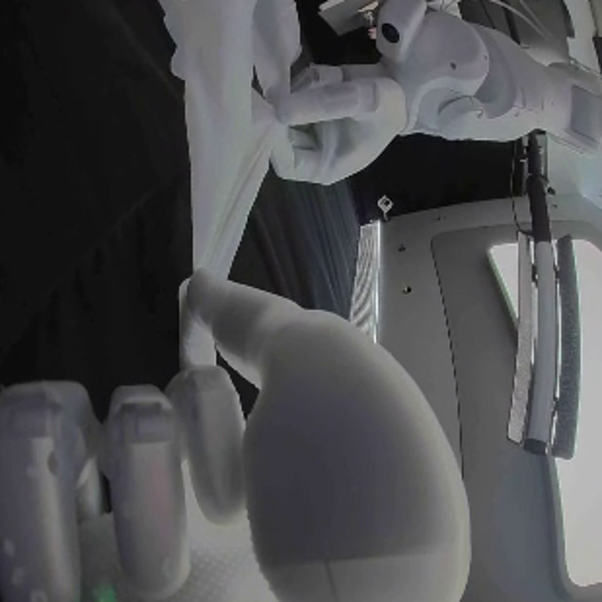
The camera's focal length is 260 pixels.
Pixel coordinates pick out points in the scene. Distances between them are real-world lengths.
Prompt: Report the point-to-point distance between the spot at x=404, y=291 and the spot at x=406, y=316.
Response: ~0.25m

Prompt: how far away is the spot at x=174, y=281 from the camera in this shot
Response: Close to 0.56m.

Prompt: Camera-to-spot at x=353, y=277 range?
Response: Estimated at 2.34m.

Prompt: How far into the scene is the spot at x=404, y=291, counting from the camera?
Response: It's roughly 2.14m from the lens.

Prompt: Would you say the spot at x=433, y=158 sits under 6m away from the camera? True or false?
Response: True

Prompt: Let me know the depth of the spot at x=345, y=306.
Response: Looks like 2.01m.

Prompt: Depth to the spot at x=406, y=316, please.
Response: Around 1.95m.

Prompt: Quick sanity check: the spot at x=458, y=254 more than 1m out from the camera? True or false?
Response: True

